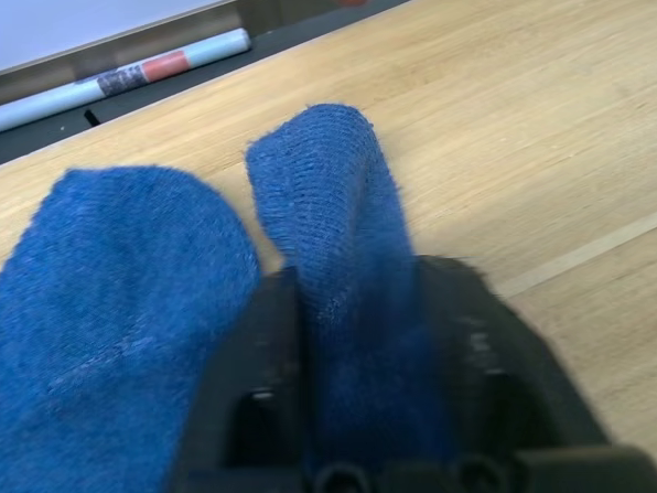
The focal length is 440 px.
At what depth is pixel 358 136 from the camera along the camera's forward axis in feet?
0.35

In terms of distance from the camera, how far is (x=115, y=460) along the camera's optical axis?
8.5cm

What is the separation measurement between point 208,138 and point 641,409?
0.14 m

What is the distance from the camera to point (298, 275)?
9.4 cm

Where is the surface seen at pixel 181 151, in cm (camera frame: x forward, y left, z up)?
(14.8, 5.0, 3.2)

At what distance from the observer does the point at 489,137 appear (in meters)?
0.14

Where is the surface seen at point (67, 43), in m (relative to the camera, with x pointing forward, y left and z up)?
(0.888, 0.537, 0.418)

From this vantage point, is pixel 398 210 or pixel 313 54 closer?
pixel 398 210

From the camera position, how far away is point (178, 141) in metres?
0.15

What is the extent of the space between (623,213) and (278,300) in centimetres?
10.0

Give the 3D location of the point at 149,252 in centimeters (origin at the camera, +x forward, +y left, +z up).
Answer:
(10.4, 4.3, -0.1)

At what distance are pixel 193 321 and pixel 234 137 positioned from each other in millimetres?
76

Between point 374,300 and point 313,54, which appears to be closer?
point 374,300

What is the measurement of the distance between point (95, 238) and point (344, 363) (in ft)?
0.21

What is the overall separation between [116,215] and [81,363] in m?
0.04

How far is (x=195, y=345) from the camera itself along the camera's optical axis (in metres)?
0.09

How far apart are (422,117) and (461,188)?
2.9cm

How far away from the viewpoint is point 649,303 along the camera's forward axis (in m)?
0.11

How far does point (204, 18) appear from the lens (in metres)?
0.93

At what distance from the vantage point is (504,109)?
0.455 feet
